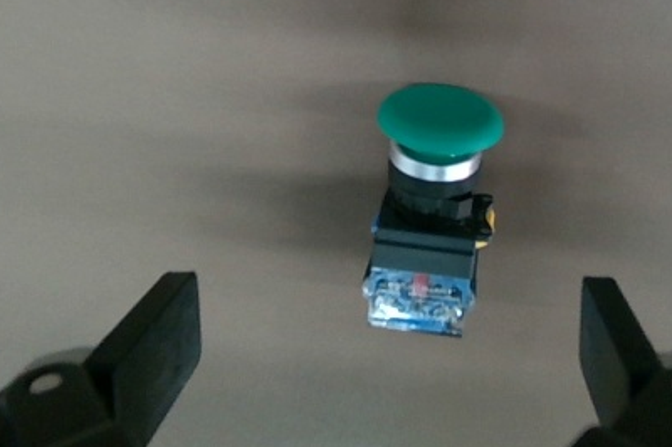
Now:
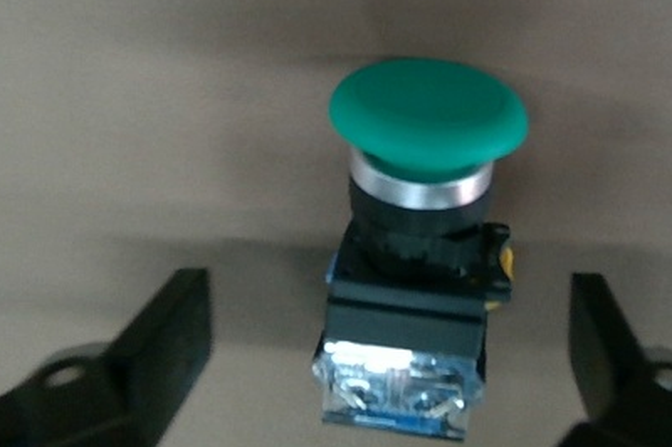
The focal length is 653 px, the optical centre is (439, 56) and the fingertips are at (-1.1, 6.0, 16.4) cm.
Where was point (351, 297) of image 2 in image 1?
[387, 239]
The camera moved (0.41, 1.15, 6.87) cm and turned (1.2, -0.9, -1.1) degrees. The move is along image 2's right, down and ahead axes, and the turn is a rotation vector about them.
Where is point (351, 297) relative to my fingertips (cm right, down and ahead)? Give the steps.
In image 1: (387, 239)
Lens distortion: small
Without the rotation = (387, 239) rotated by (-1.2, 0.9, 1.1) degrees = (393, 253)
Disparity in y = 253 - 297 = -44 px
Pixels from centre = 253 - 56 = 197 px
Depth = (focal length × move down - pixels from centre × move ahead) / disparity = (653 × 1.15 - 197 × 6.87) / (-44) = (750.95 - 1353.39) / (-44) = -602.44 / (-44) = 13.7 cm
Right of the camera = (x - centre x) × depth / focal length = (351 - 439) × 13.7 / 653 = -1.8 cm
Down from the camera = (y - centre y) × depth / focal length = (297 - 56) × 13.7 / 653 = 5.1 cm
From the fingertips = (right, down, depth) - fingertips = (-1.8, 5.1, 13.7) - (-1.1, 6.0, 16.4) = (-0.7, -0.9, -2.7) cm
Between the fingers? maybe
